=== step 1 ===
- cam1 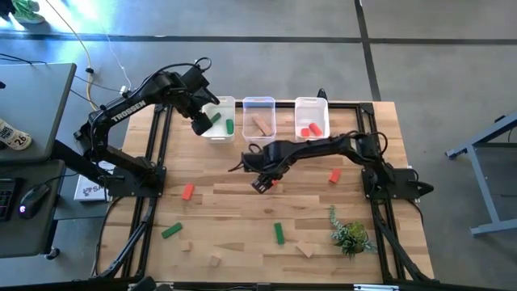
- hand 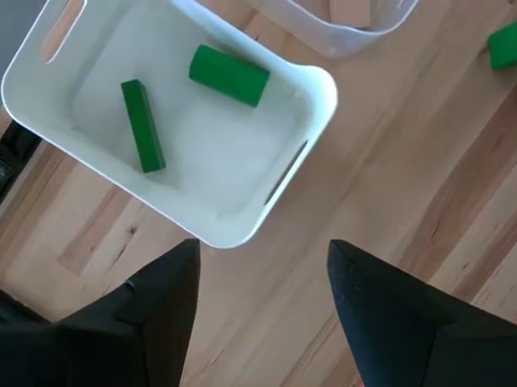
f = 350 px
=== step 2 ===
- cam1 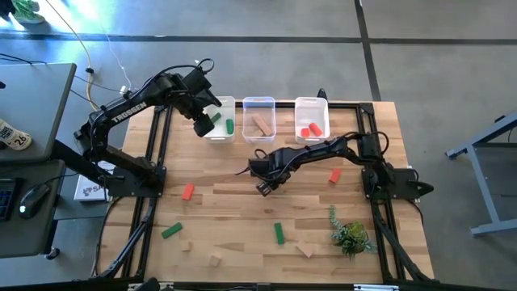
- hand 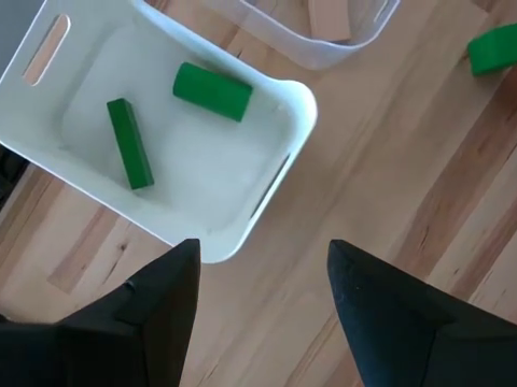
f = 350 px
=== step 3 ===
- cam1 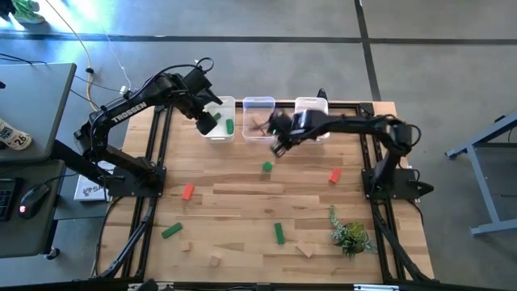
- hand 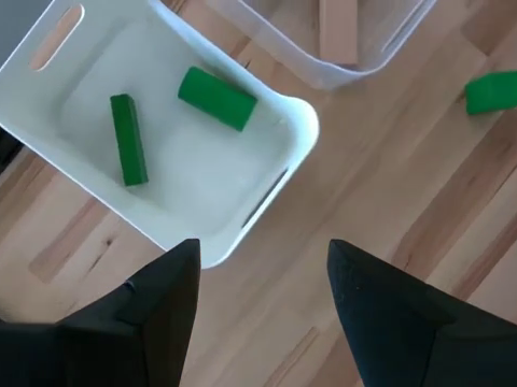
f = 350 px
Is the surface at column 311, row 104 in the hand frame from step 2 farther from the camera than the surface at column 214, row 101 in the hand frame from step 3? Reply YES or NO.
NO
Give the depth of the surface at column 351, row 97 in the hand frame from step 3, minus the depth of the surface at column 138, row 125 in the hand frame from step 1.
4.8 cm
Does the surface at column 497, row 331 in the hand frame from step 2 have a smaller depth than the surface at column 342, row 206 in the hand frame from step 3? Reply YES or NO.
YES
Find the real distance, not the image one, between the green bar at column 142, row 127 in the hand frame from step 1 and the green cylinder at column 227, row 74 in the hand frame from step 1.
8.1 cm
